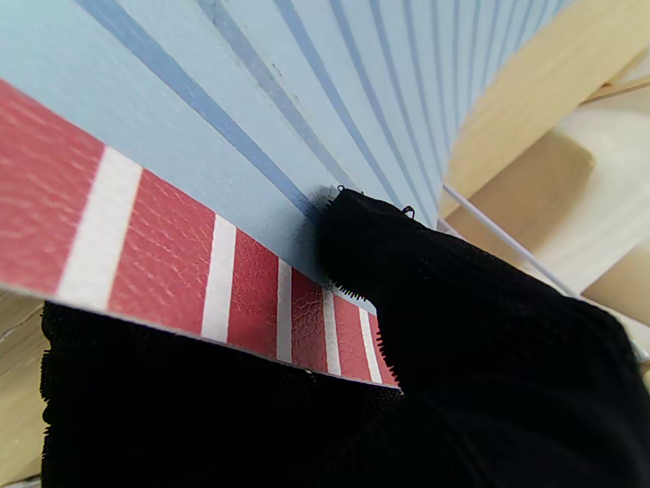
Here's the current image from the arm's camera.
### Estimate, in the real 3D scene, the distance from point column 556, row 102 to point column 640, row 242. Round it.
I'd say 0.20 m.

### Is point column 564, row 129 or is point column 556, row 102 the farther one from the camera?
Probably point column 564, row 129.

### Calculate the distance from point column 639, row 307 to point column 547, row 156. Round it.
About 0.21 m apart.

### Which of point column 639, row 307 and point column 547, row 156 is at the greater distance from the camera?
Point column 547, row 156, by depth.

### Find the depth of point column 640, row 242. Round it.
That's 0.46 m.

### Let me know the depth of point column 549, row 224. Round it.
Somewhere near 0.47 m.

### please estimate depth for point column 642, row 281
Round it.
0.45 m or so.

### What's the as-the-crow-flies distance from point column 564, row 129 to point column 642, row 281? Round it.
Estimated: 0.22 m.

